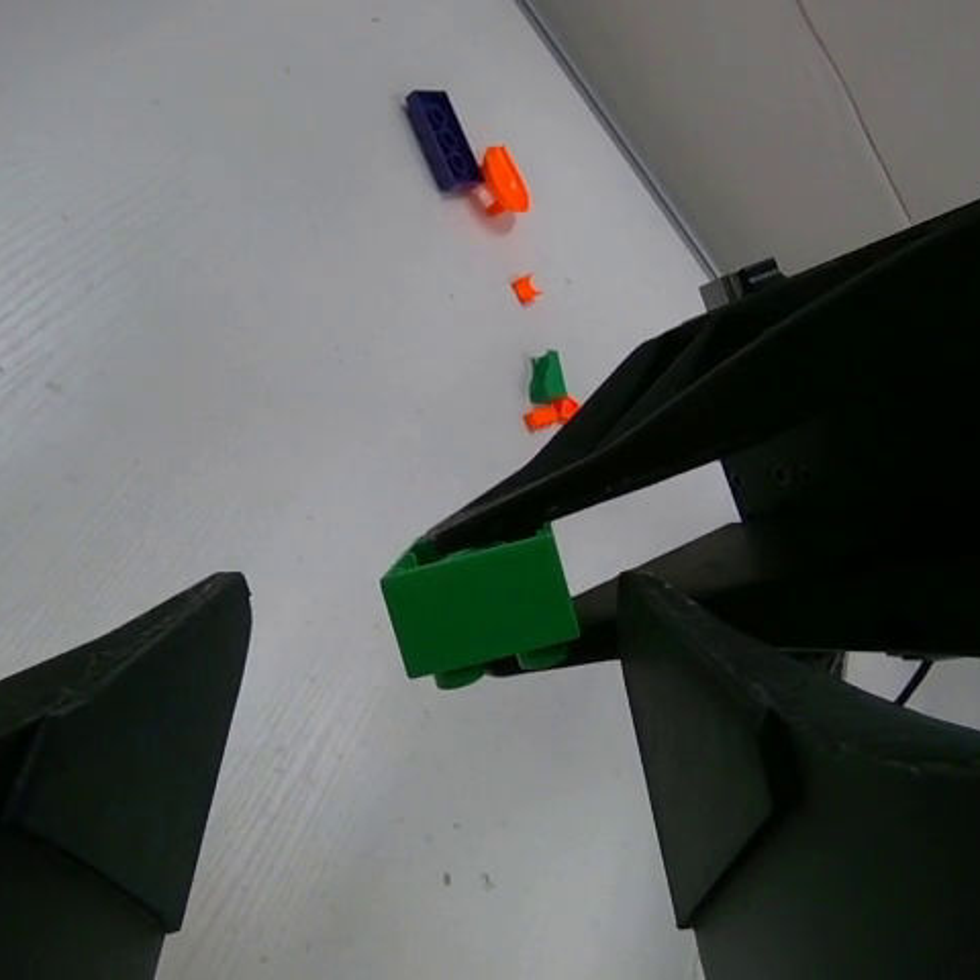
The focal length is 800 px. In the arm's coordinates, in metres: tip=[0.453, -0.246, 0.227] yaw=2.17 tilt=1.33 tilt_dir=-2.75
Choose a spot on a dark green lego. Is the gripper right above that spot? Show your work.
Dark green lego: at (468, 611)
Going straight down, the gripper lands at: (427, 588)
Gap right in the picture: about 0.000 m
Gap up in the picture: about -0.006 m
Picture right, in the arm's axes = (cos(yaw), sin(yaw)) = (cos(2.17), sin(2.17)) = (-0.564, 0.826)
Picture up, in the arm's axes = (-sin(yaw), cos(yaw)) = (-0.826, -0.564)
Move = gap right * picture right + gap up * picture up = 0.000 * (-0.564, 0.826) + (-0.006) * (-0.826, -0.564) = (0.005, 0.003) m
New position = tip + move = (0.453, -0.246) + (0.005, 0.003) = (0.458, -0.243) m
Distance to move = sqrt(0.005^2 + 0.003^2) = 0.006 m
Lined up (within 0.02 m)? 0.006 < 0.02, so yes
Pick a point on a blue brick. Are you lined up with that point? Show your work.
Blue brick: at (450, 158)
Going straight down, the gripper lands at: (427, 588)
Gap right in the picture: about 0.157 m
Gap up in the picture: about 0.341 m
Picture right, in the arm's axes = (cos(yaw), sin(yaw)) = (cos(2.17), sin(2.17)) = (-0.564, 0.826)
Picture up, in the arm's axes = (-sin(yaw), cos(yaw)) = (-0.826, -0.564)
Move = gap right * picture right + gap up * picture up = 0.157 * (-0.564, 0.826) + 0.341 * (-0.826, -0.564) = (-0.370, -0.063) m
New position = tip + move = (0.453, -0.246) + (-0.370, -0.063) = (0.083, -0.309) m
Distance to move = sqrt((-0.370)^2 + (-0.063)^2) = 0.375 m
Lined up (within 0.02 m)? 0.375 >= 0.02, so no
